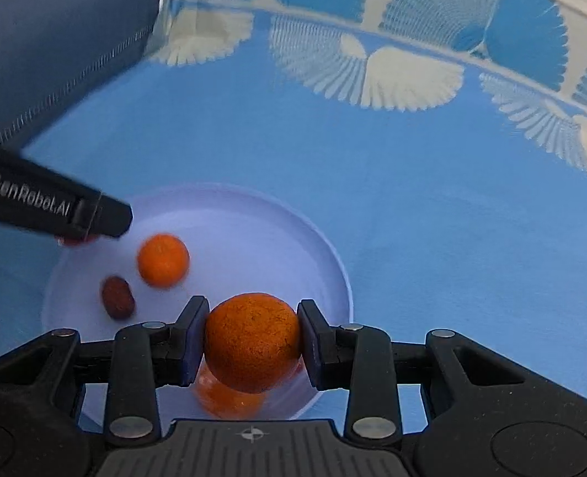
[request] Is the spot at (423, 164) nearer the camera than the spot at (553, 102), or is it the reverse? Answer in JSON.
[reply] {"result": "spot at (423, 164)"}
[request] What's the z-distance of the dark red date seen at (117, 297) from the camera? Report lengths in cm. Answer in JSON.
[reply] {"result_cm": 25.2}
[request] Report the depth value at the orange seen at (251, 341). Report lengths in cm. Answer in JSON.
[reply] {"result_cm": 12.2}
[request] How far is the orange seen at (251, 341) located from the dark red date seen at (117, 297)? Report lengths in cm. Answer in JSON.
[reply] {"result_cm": 16.6}
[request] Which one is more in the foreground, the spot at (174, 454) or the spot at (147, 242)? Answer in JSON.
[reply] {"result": "spot at (174, 454)"}
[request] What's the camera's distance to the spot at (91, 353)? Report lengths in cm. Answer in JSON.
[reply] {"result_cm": 8.5}
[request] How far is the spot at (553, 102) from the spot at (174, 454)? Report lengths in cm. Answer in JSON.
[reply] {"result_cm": 61.8}
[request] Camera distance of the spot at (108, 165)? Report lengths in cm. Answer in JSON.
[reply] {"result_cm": 35.7}
